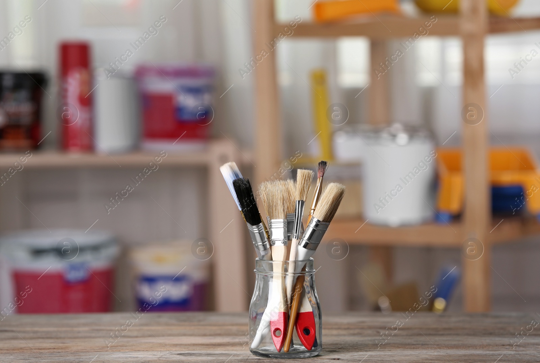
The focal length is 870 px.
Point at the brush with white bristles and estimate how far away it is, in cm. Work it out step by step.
Position in the image: (278, 253)
Endpoints: (275, 347), (277, 180)
Size in the image = sqrt((277 - 275)^2 + (347 - 180)^2) = 167 px
True size: about 19.3 cm
Distance from the camera = focal length * true size / size in the image = 870 * 19.3 / 167 = 100.5 cm
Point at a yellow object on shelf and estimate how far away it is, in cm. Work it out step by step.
Position in the image: (322, 113)
Endpoints: (316, 70), (326, 160)
Size in the image = sqrt((326 - 316)^2 + (160 - 70)^2) = 91 px
True size: about 19.4 cm
Distance from the camera = focal length * true size / size in the image = 870 * 19.4 / 91 = 185.5 cm
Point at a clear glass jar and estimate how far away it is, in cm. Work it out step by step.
Position in the image: (279, 312)
Endpoints: (280, 261), (287, 357)
Size in the image = sqrt((287 - 280)^2 + (357 - 261)^2) = 96 px
True size: about 11.1 cm
Distance from the camera = focal length * true size / size in the image = 870 * 11.1 / 96 = 100.6 cm
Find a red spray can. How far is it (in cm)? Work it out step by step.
Position in the image: (75, 96)
Endpoints: (74, 42), (77, 150)
Size in the image = sqrt((77 - 74)^2 + (150 - 42)^2) = 108 px
True size: about 25.6 cm
Distance from the camera = focal length * true size / size in the image = 870 * 25.6 / 108 = 206.2 cm
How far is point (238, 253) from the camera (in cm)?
198.9
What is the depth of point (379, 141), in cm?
167.1
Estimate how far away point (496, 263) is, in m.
2.10
